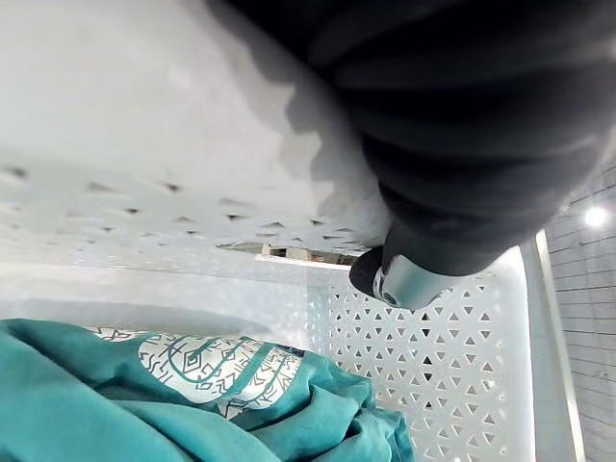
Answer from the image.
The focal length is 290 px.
Given pixel (386, 351) and pixel (276, 240), the farther one from the lens is pixel (386, 351).
Comparing pixel (310, 180) with pixel (45, 230), the nearer to the camera is pixel (310, 180).
Seen from the camera, pixel (415, 300) lies at a depth of ten centimetres.
Seen from the camera, pixel (51, 228) lies at a depth of nine centimetres.
Along the camera's viewing axis, pixel (86, 43) is four centimetres out.
